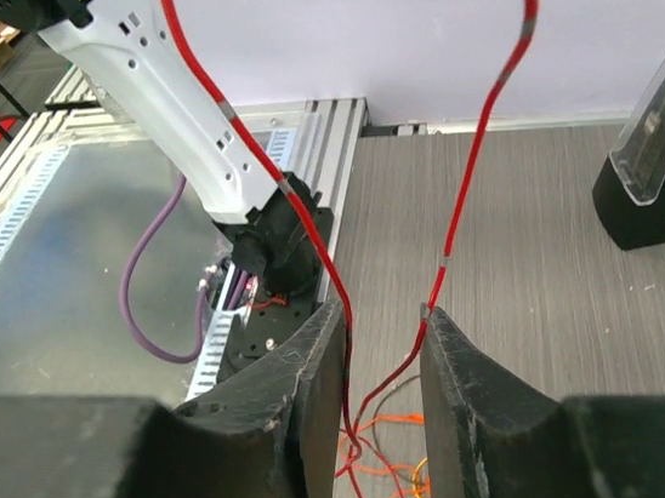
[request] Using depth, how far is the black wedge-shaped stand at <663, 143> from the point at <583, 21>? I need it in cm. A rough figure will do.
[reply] Around 26 cm
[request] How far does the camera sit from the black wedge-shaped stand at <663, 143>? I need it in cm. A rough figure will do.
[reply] Around 43 cm
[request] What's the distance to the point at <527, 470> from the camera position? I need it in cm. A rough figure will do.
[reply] Around 5 cm
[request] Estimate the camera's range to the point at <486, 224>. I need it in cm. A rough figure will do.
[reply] Around 59 cm
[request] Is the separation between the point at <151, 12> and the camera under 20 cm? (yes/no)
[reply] No
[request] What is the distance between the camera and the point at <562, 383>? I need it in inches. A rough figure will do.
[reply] Around 18 in
